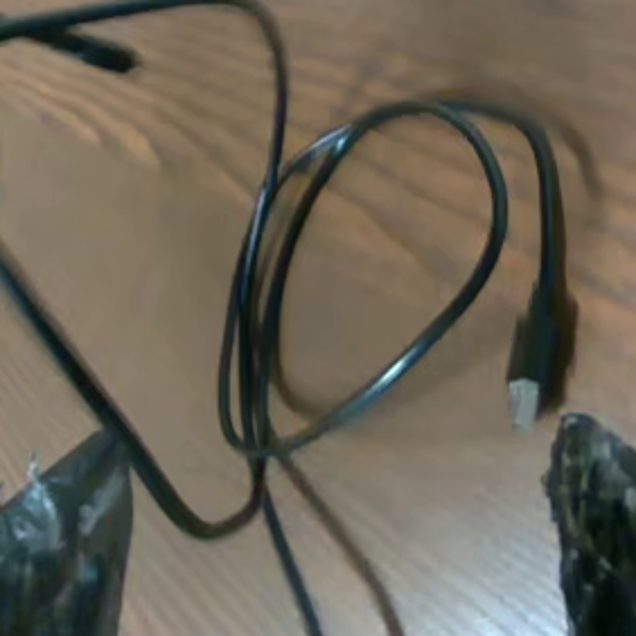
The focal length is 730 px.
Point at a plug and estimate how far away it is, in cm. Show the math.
Pixel: (542, 352)
Opposite edges: (531, 425), (554, 282)
Size in the image = sqrt((554 - 531)^2 + (425 - 282)^2) = 145 px
Physical size: about 4.3 cm
Distance = focal length * physical size / size in the image = 730 * 4.3 / 145 = 21.6 cm
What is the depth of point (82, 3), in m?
0.47
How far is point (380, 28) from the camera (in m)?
0.30
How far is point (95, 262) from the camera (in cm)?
36.8
